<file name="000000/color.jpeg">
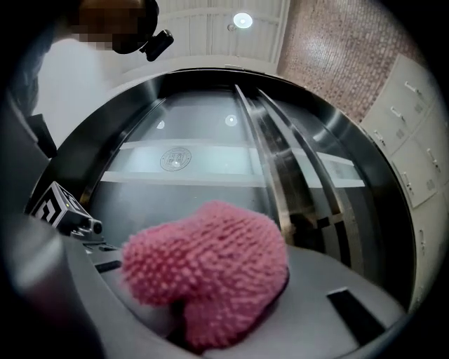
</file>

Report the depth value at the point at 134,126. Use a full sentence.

From the lens, the point at 134,126 is about 52.8cm away.

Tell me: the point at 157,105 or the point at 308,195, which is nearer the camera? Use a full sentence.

The point at 157,105 and the point at 308,195 differ in depth, and the closer of them is the point at 308,195.

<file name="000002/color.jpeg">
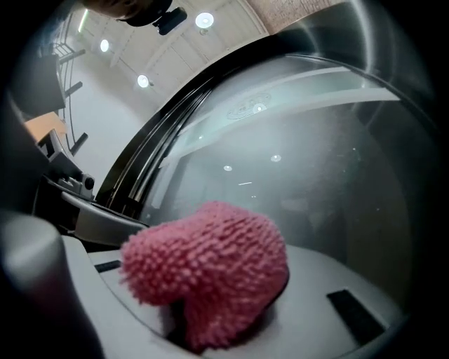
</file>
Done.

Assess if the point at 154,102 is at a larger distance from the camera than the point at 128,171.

Yes

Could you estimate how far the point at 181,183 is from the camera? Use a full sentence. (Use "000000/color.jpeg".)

Measured from the camera, the point at 181,183 is 34.1cm away.

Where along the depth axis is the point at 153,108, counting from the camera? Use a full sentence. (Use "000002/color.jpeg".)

From the lens, the point at 153,108 is about 420.7cm away.

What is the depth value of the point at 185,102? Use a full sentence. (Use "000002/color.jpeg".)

The image puts the point at 185,102 at a depth of 48.4cm.

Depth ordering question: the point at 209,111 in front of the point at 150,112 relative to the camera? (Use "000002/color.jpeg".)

Yes

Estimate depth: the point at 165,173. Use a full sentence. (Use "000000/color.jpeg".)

The depth of the point at 165,173 is 36.0cm.

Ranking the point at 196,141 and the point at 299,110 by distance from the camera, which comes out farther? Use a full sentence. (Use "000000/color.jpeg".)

Of the point at 196,141 and the point at 299,110, the one farther from the camera is the point at 299,110.

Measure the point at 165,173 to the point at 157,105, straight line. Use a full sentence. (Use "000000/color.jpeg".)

The straight-line distance between the point at 165,173 and the point at 157,105 is 79.0cm.

